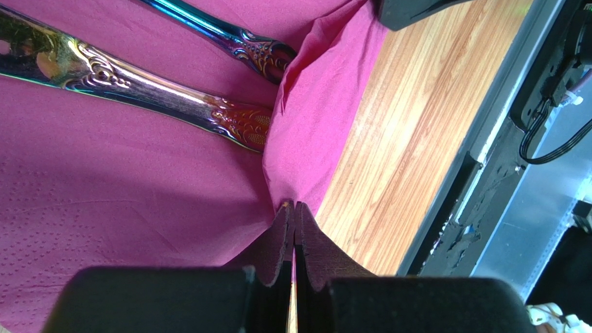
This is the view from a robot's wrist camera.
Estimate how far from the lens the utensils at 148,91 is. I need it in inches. Roughly 3.8in.
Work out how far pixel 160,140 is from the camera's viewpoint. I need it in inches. The depth is 4.1in.
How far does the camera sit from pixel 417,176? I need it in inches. Looks like 8.6in.
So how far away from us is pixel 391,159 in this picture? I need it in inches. It's roughly 7.6in from the lens.
